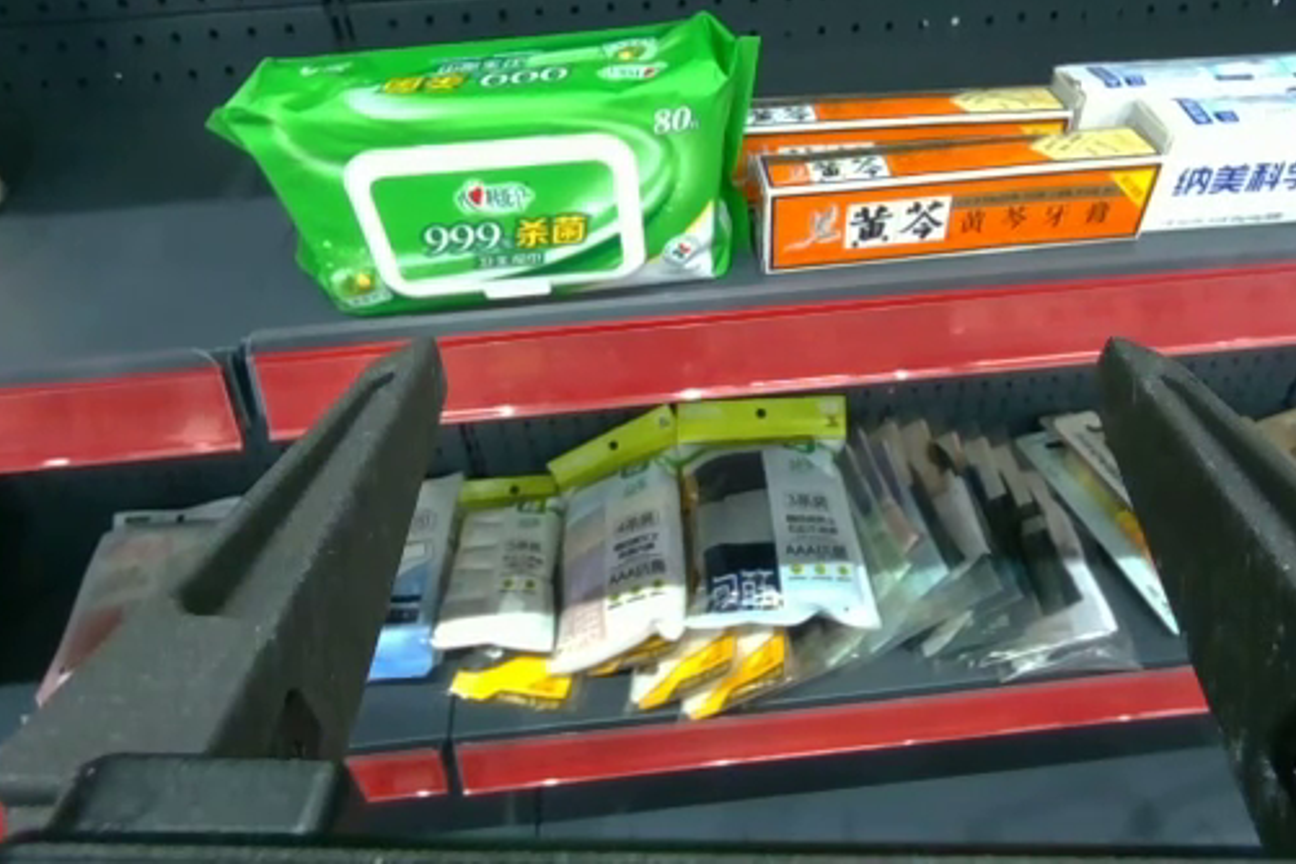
**In the image, should the orange boxes @ (950, 192) move up or down to reach the sachets?**
down

**Is the orange boxes @ (950, 192) narrow enough to go between the gripper's fingers at their full opening of 0.13m? Yes or no?**
Yes.

**To end up at the sachets, should the orange boxes @ (950, 192) be nudged left or right?**
left

**Across the image, toward the orange boxes @ (950, 192), which way does the green wipes pack need to go? Left or right?**
right

